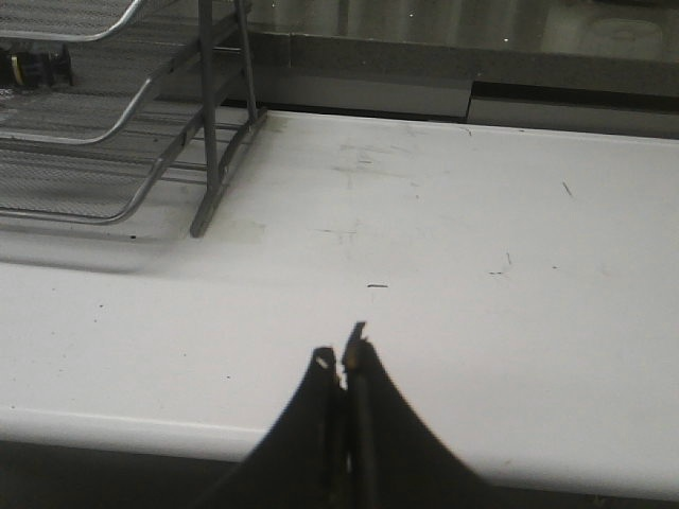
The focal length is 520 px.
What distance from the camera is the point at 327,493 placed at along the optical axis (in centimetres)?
6.4

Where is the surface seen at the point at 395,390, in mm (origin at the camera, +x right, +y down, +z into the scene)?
(10, 25, 90)

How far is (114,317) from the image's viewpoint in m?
0.345

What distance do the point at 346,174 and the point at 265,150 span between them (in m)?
0.100

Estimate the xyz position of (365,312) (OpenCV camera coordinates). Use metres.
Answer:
(0.020, 0.049, 0.363)

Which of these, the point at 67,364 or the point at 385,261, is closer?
the point at 67,364

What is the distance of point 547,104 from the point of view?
63.9cm

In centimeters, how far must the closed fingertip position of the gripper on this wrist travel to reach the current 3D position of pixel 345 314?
24.4

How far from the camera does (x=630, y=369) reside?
12.96 inches

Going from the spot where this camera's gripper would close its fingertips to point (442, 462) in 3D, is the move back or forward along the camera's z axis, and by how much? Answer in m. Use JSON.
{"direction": "back", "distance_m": 0.046}

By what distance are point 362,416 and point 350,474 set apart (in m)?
0.020

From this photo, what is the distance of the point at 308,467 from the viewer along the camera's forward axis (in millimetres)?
70

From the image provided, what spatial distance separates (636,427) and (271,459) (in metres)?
0.293

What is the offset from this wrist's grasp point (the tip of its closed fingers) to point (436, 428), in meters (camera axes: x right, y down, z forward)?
(0.052, 0.070, 0.170)

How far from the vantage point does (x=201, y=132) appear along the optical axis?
0.509m

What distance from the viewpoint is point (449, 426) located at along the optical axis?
0.947 ft

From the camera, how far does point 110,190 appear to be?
0.471m

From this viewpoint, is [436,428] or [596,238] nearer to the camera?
[436,428]

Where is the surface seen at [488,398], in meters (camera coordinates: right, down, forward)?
(0.089, 0.091, 0.306)

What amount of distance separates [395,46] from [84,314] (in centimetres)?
44.2

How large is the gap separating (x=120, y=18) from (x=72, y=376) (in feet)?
0.714

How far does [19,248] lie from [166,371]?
0.181 m

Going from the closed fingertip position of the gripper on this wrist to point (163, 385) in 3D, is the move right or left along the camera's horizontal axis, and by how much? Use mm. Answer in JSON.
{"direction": "left", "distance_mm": 102}

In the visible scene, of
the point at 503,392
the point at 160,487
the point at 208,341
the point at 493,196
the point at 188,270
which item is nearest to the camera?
the point at 160,487

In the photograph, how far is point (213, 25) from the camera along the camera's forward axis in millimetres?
437

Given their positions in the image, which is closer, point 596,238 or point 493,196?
point 596,238

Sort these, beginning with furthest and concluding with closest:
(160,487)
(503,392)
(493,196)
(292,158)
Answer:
(292,158) > (493,196) > (503,392) > (160,487)
